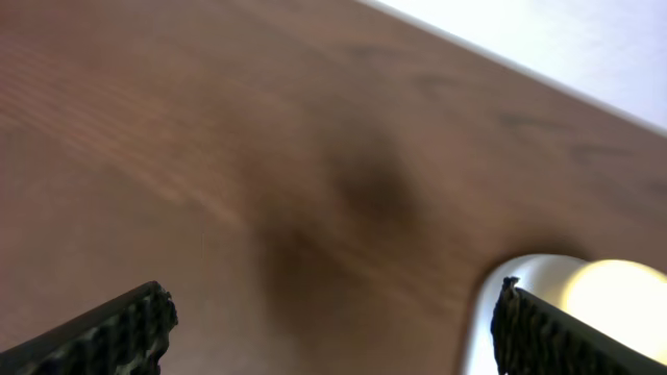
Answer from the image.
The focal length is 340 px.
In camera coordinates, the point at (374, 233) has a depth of 0.301 m.
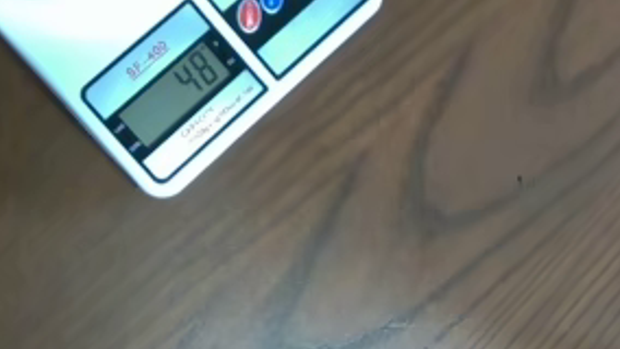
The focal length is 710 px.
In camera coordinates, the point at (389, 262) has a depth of 0.348 m.
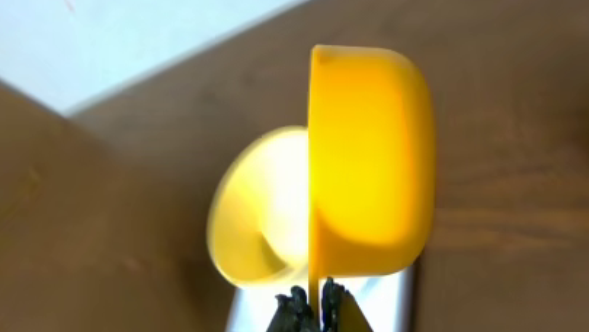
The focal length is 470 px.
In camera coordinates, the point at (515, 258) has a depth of 0.293 m.
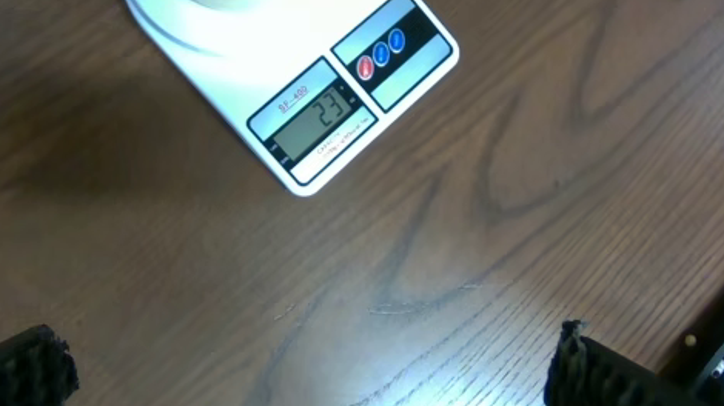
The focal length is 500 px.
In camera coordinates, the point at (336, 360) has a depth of 0.320 m.
